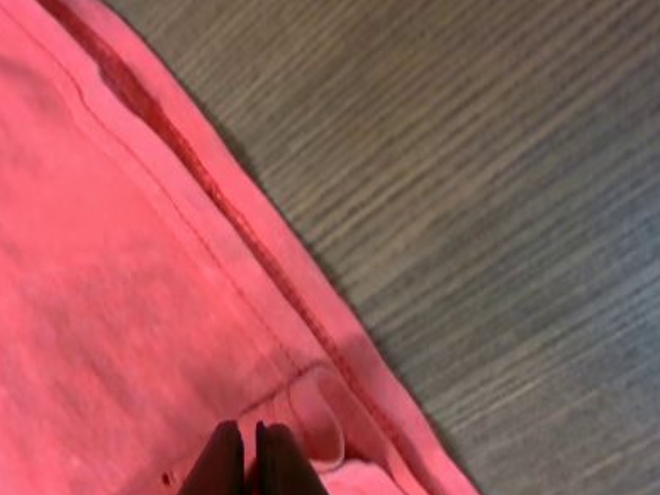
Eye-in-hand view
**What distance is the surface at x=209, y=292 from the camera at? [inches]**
The depth is 5.9 inches.

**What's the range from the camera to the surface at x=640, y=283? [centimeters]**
It's 13.9 centimeters away.

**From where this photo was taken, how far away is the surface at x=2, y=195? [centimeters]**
About 15.1 centimeters from the camera.

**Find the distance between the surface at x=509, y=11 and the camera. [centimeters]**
It's about 13.6 centimeters away.

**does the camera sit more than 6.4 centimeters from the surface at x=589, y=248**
Yes

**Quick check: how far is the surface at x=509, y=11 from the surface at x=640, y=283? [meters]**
My estimate is 0.072 meters.

